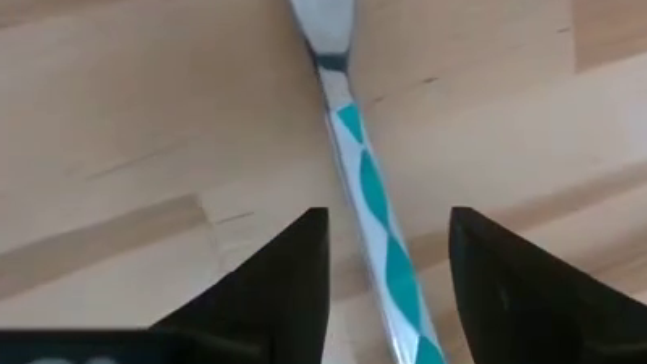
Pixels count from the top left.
how far forward along the tool axis is the knife seen at x=369, y=191 relative to the finger tips
(in mm)
15
How far left/right must the TCP travel to sit in line with the knife seen at x=369, y=191 in mm?
5 left
What vertical offset, in the gripper frame, lies between the knife seen at x=369, y=191 and the gripper's approach axis in mm?
2 up
